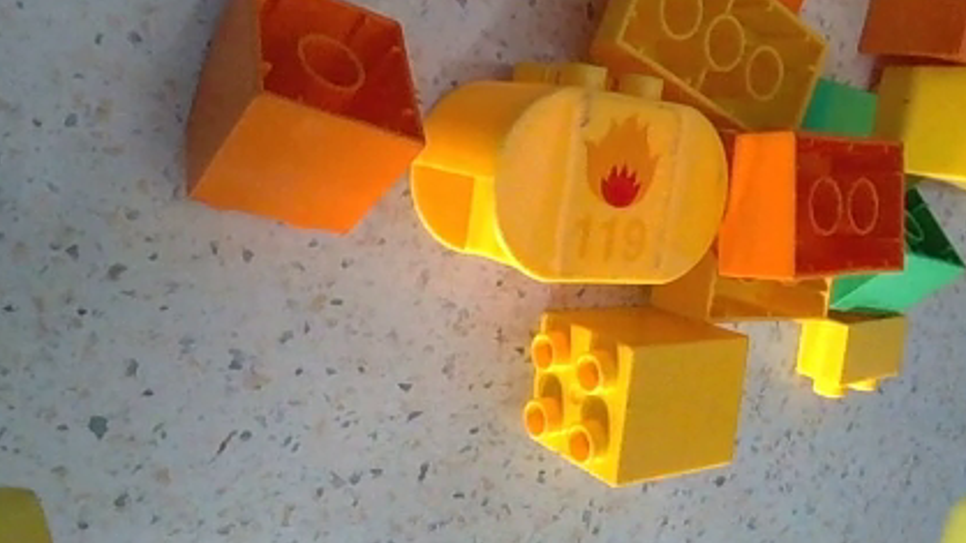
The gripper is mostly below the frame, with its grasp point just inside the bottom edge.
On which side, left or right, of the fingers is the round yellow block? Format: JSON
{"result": "right"}
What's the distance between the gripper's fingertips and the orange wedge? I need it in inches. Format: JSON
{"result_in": 3.4}
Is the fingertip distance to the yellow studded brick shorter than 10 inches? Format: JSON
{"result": true}
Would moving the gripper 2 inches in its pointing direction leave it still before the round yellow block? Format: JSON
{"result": true}
